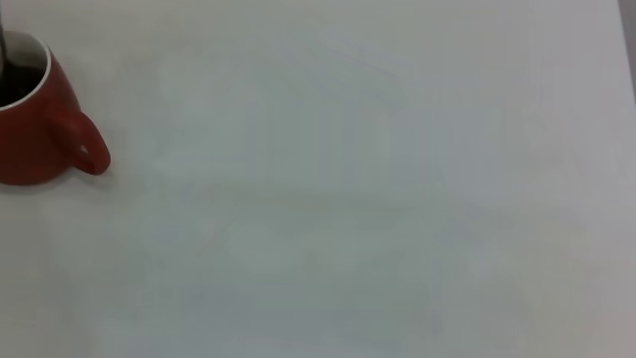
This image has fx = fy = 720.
- Give me the range from the camera to the red cup located at (x=26, y=142). I need it in centimeters.
- approx. 53.0 centimetres
- How broad is the handle located at (x=71, y=121) (centimeters)?
- approx. 2.9 centimetres
- What depth does the camera see the handle located at (x=71, y=121) at (centimeters)?
- approx. 52.7 centimetres
